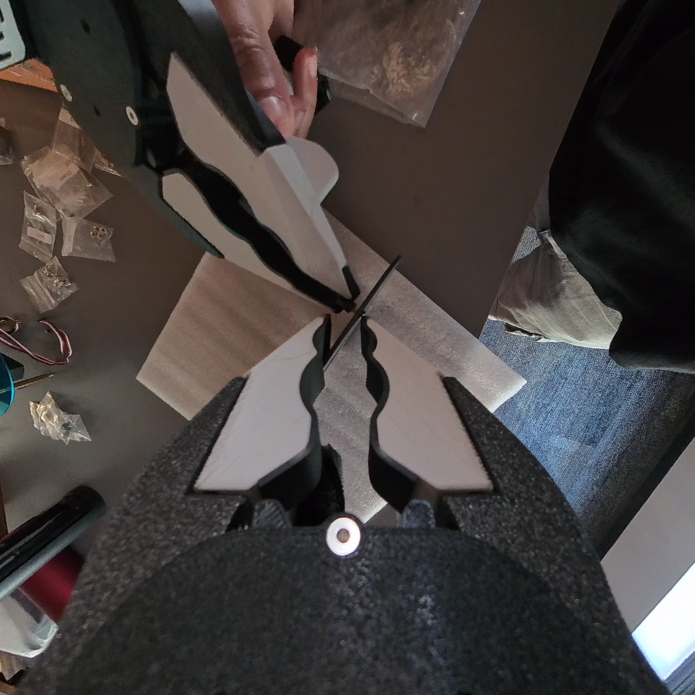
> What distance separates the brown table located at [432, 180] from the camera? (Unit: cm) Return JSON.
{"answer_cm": 23.7}
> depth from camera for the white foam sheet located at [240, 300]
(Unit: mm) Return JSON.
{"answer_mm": 292}
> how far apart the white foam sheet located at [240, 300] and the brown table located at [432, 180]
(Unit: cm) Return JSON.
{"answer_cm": 20.5}
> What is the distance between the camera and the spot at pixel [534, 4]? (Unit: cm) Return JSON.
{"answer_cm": 19.7}
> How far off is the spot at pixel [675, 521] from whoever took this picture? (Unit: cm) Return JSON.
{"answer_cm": 117.9}
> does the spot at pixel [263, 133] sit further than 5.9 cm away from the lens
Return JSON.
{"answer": true}
